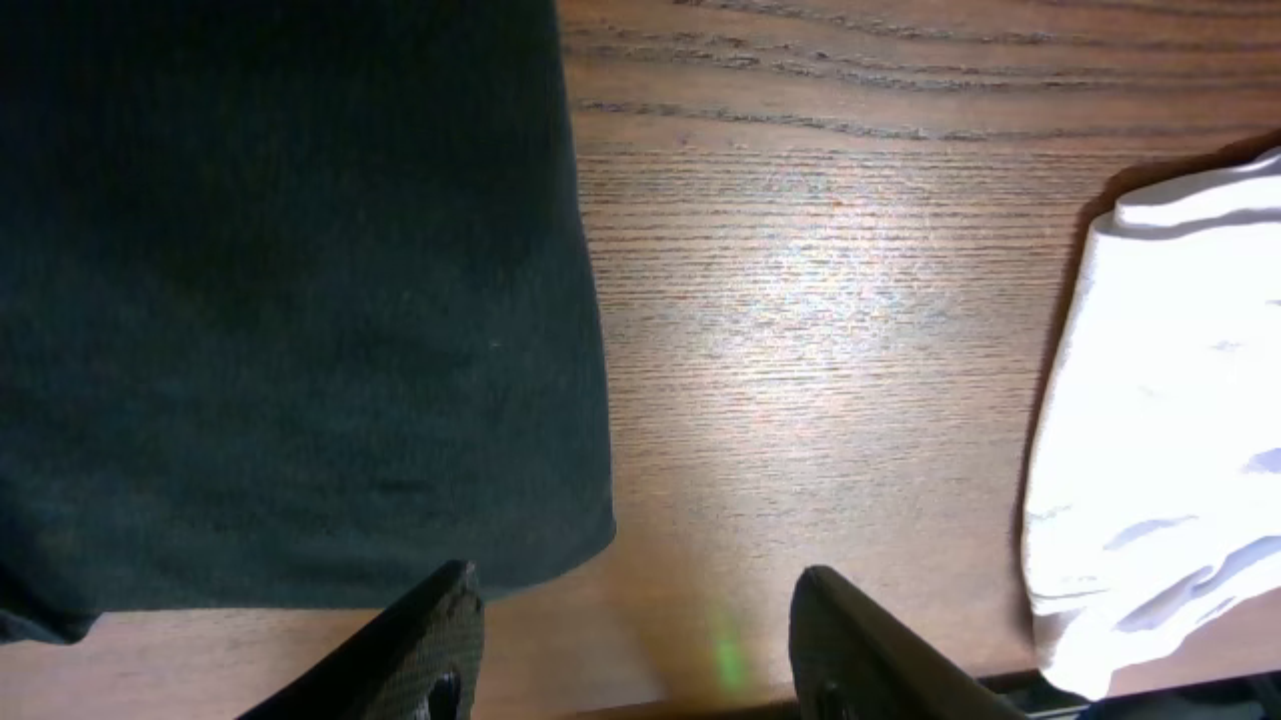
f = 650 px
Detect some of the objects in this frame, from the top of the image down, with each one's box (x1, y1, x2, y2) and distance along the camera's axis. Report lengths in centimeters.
- black cloth: [0, 0, 614, 642]; 13.2 cm
- white cloth: [1023, 148, 1281, 698]; 22.1 cm

